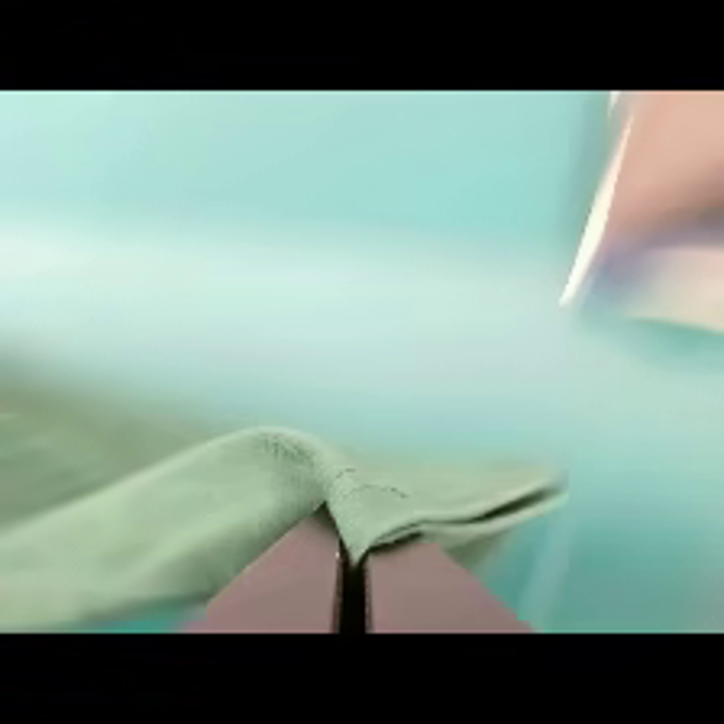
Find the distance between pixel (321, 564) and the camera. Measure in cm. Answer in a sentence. Along the camera's viewing axis, pixel (321, 564) is 12.9 cm out.
